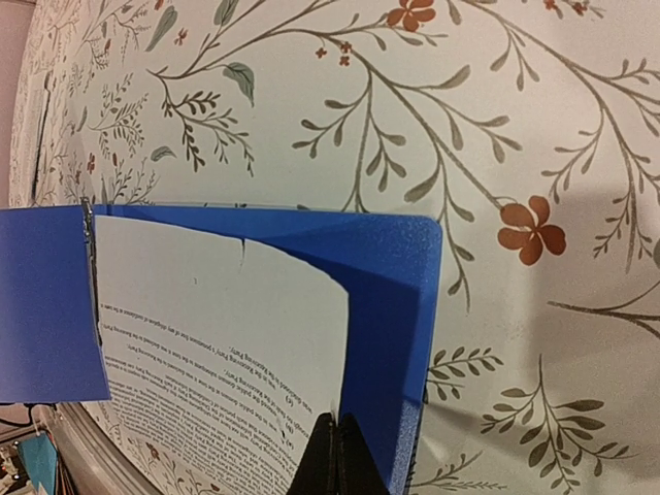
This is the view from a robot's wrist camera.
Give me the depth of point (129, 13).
18 cm
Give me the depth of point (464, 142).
9 cm
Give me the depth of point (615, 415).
7 cm
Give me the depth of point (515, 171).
8 cm
